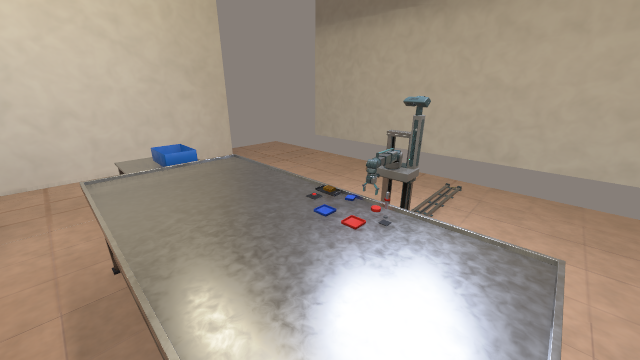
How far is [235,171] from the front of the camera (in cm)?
259.0

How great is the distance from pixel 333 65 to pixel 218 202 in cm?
810.3

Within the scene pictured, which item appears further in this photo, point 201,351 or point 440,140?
point 440,140

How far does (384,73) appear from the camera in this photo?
7.58 meters

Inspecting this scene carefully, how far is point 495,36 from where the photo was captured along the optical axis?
563.3 centimetres

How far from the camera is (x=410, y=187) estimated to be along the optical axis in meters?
2.72

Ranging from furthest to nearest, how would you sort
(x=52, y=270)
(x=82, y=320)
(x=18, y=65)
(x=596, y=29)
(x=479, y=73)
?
(x=479, y=73)
(x=596, y=29)
(x=18, y=65)
(x=52, y=270)
(x=82, y=320)

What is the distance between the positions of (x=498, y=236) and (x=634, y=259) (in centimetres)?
123.1

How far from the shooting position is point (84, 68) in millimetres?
4506

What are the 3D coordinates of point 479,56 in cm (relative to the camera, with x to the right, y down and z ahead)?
(369.8, -286.3, 591.4)

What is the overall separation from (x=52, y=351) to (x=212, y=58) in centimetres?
593.6

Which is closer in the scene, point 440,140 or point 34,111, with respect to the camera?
point 34,111

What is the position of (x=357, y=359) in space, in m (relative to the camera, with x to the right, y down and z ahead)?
(0.116, 0.555, 0.789)

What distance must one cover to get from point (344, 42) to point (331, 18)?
95.5 cm

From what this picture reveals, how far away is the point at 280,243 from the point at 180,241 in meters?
0.55

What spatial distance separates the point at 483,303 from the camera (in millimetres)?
1000

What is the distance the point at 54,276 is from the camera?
2.39 m

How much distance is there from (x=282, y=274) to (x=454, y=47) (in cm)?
712.8

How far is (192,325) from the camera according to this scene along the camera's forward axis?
0.90m

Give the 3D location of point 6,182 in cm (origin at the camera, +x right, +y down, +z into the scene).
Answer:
(-510.9, 4.1, 415.7)

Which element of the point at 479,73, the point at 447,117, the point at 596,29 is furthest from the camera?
the point at 447,117

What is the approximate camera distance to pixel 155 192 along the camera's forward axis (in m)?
2.05

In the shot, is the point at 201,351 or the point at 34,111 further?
the point at 34,111
